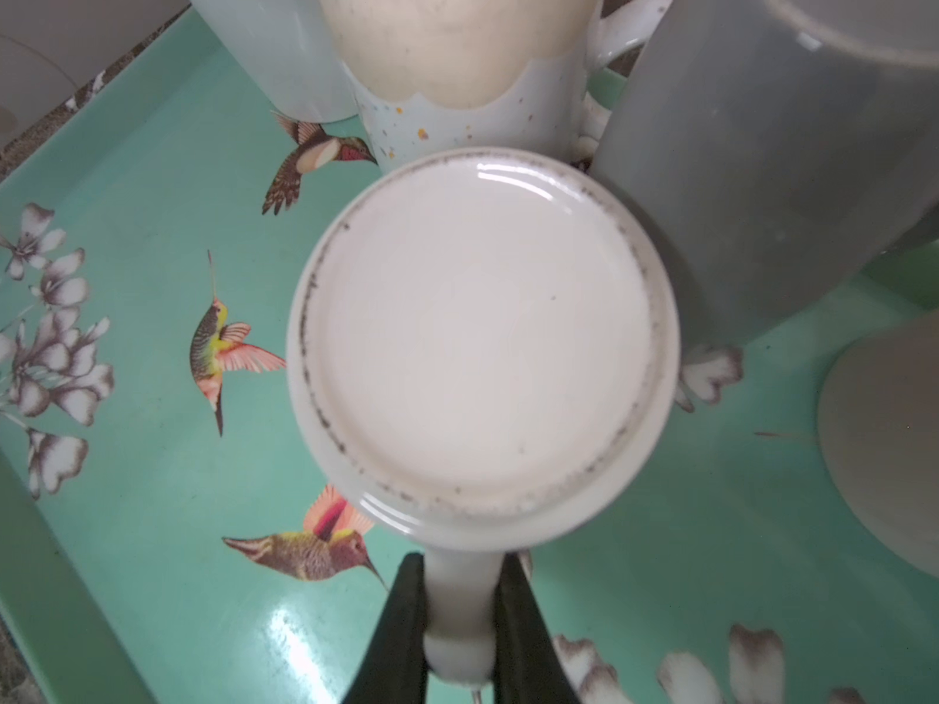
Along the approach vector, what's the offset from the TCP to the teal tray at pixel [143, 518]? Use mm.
approx. 54 millimeters

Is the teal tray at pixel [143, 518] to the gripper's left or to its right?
left

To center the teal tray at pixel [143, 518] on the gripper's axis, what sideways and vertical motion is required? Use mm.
left 129 millimeters, down 43 millimeters

